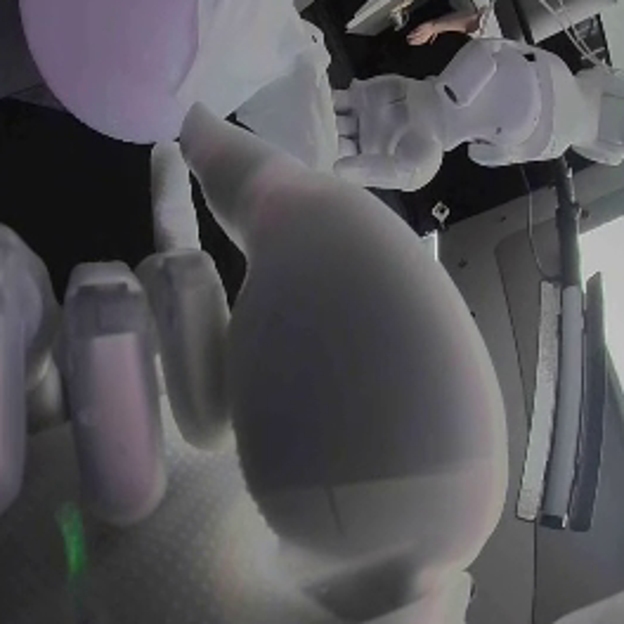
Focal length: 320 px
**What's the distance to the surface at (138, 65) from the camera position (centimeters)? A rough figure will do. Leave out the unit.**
11

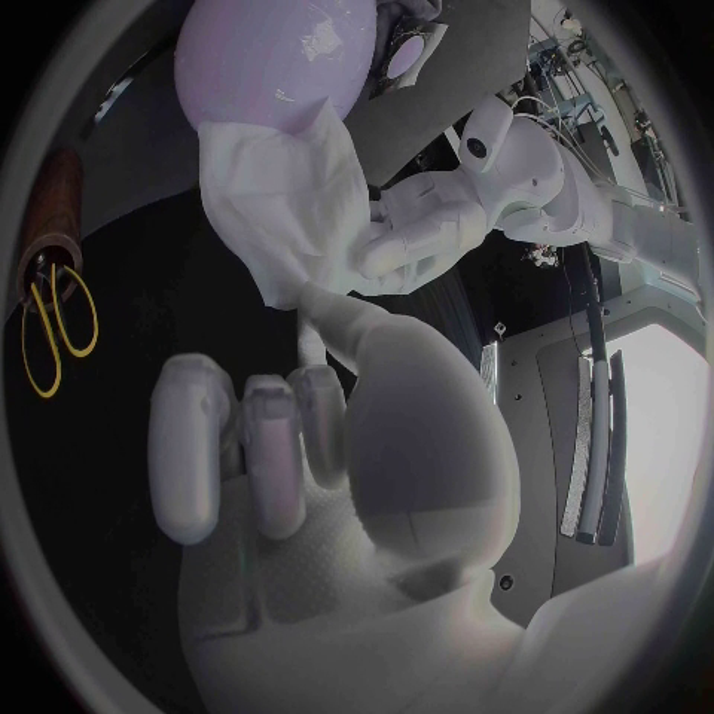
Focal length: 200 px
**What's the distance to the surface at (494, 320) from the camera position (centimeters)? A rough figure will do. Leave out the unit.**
240

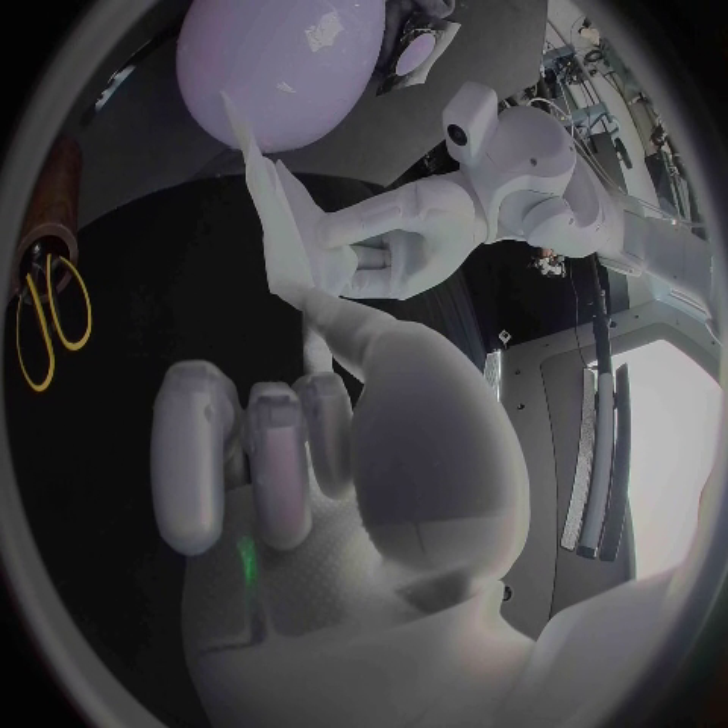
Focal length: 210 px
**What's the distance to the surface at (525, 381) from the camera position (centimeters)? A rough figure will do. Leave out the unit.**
180

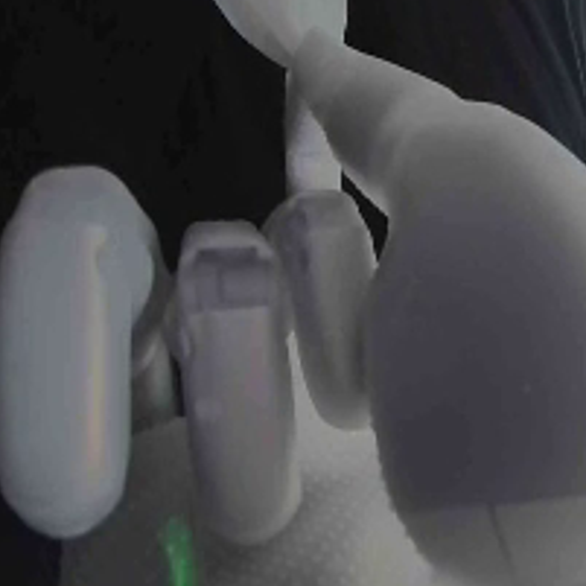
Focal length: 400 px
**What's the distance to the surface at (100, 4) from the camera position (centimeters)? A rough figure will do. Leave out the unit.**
43

